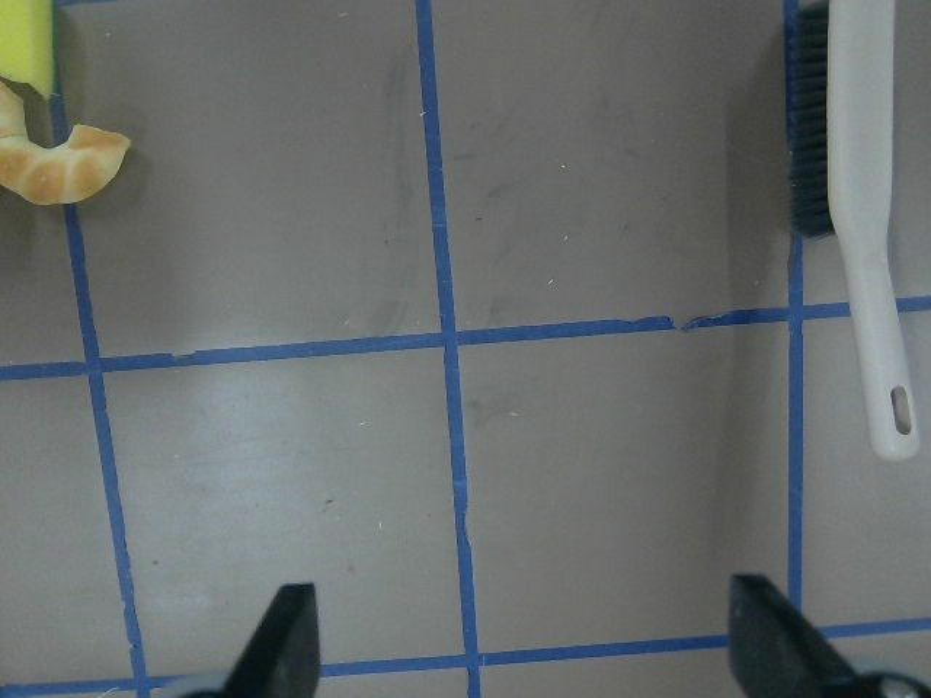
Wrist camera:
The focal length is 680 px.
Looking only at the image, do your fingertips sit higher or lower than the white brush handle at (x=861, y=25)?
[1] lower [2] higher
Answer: [1]
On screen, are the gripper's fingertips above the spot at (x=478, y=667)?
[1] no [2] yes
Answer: [2]
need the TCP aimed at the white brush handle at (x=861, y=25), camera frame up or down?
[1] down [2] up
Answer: [2]
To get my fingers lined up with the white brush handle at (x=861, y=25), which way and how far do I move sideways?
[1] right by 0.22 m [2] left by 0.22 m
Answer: [1]
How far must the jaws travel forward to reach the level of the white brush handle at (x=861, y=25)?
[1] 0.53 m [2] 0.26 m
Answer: [2]
